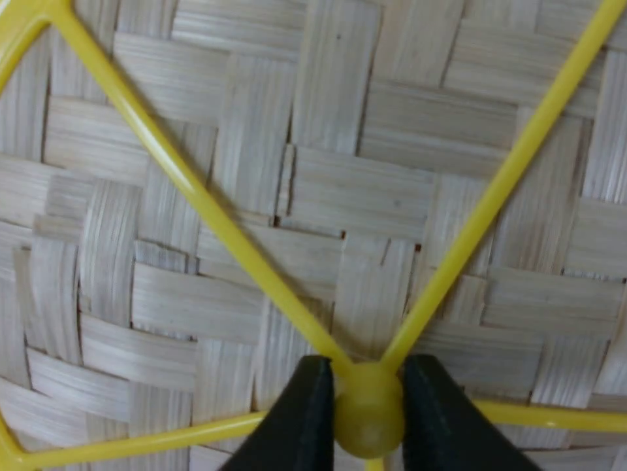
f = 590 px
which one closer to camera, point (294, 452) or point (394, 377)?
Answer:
point (294, 452)
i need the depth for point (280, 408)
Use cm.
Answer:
9.3 cm
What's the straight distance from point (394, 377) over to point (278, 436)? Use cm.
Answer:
3.7 cm
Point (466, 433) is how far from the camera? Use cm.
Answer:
8.4 cm
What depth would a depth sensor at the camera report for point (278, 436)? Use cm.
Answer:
8.5 cm
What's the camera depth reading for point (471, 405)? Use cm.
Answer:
9.2 cm
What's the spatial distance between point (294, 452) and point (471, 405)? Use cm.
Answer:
3.0 cm
